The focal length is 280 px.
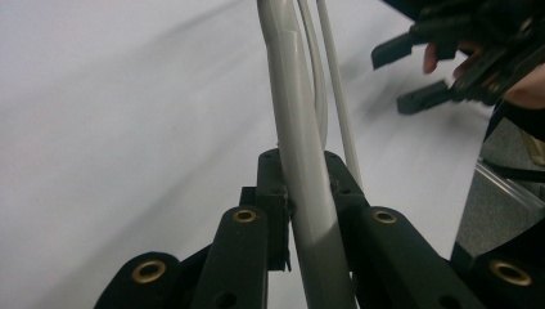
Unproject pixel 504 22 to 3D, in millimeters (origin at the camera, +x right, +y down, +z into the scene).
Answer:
(192, -109, 229)

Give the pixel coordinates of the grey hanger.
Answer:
[289,116]

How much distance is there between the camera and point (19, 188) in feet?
0.619

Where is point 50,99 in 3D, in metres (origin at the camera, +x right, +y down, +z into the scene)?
(-0.181, -0.045, 0.225)

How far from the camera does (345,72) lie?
0.335 m

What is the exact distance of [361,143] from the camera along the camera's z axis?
0.287 metres

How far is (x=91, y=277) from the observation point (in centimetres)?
17.5

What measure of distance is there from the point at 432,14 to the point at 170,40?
26.2 cm

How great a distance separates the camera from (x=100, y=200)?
198 millimetres

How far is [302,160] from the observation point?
8.4 centimetres

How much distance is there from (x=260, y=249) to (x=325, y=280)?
0.075ft

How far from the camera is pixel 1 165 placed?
193 millimetres

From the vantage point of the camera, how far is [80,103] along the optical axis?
23.0 cm

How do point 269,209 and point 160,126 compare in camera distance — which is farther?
point 160,126

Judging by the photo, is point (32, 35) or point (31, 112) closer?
point (31, 112)

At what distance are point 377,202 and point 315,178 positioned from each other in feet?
0.644

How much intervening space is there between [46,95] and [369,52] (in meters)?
0.353

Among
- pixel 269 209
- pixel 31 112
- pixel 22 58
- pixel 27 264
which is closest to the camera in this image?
pixel 269 209
